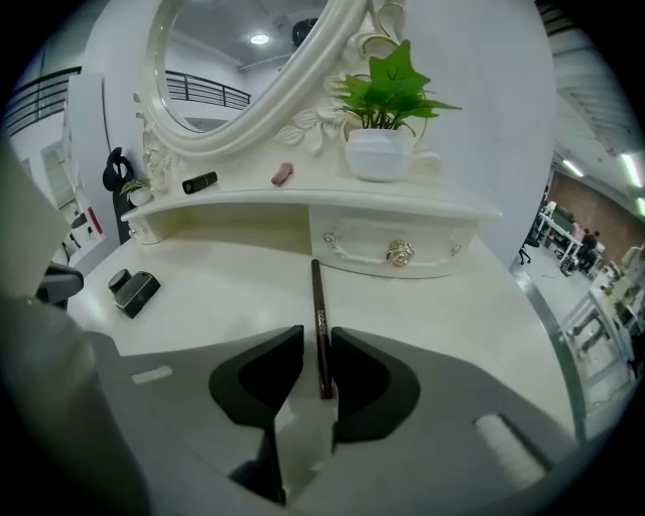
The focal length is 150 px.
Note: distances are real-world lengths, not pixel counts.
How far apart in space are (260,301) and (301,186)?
11.3 centimetres

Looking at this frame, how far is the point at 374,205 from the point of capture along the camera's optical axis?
0.104 m

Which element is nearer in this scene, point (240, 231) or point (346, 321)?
point (346, 321)

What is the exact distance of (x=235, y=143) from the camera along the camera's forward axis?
198 mm

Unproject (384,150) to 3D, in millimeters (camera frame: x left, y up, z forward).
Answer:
(-51, 81, 101)

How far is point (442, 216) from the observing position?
9.3 cm

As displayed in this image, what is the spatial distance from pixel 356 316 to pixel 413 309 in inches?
2.16

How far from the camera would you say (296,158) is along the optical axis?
0.210 meters

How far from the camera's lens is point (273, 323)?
0.397ft

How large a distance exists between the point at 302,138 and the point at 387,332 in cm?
25.9

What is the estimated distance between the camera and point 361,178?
5.11 inches

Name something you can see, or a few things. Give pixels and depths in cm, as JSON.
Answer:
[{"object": "drawer knob", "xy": [400, 252], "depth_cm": 11.7}, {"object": "dark brown makeup pencil", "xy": [317, 321], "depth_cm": 12.3}]

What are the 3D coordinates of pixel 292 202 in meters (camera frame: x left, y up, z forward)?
(0.022, 0.043, 0.120)

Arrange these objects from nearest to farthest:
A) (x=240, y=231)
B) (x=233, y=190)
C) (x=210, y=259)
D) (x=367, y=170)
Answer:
(x=367, y=170), (x=233, y=190), (x=210, y=259), (x=240, y=231)

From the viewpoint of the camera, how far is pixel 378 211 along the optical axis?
0.115 m

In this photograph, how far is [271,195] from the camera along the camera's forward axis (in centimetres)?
12.2

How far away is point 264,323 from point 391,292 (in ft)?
0.400

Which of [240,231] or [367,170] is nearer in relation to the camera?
[367,170]
